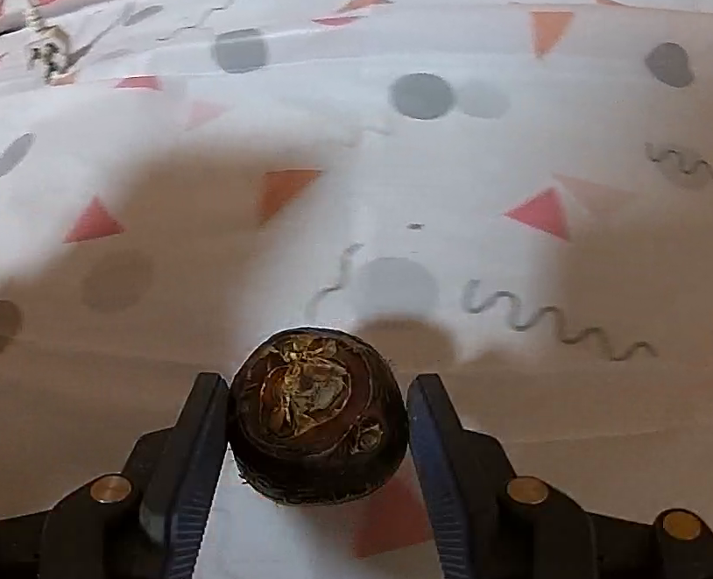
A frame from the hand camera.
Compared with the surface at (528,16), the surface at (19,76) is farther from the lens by 70 millimeters.
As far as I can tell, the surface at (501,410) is 153 millimeters from the camera.
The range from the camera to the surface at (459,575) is 74 millimeters.
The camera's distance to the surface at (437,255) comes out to 189 millimeters.
